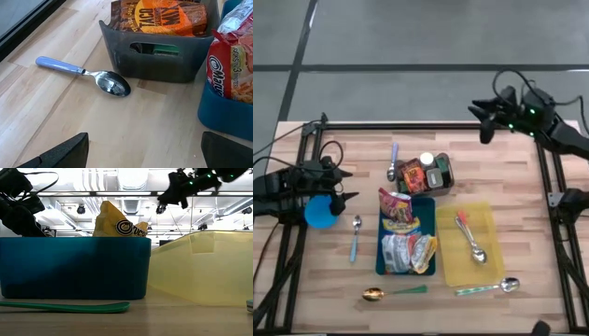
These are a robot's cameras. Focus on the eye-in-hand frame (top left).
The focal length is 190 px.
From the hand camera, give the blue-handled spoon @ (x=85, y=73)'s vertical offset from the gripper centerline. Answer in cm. 0.8 centimetres up
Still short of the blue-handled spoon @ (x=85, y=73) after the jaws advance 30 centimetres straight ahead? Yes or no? no
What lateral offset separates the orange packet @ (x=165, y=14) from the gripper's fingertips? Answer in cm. 3.7 centimetres to the right
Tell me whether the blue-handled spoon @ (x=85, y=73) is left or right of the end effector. left
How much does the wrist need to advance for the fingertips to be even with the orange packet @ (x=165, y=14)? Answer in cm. 17.6 centimetres
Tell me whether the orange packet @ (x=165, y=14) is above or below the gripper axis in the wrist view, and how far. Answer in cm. 8.5 centimetres up
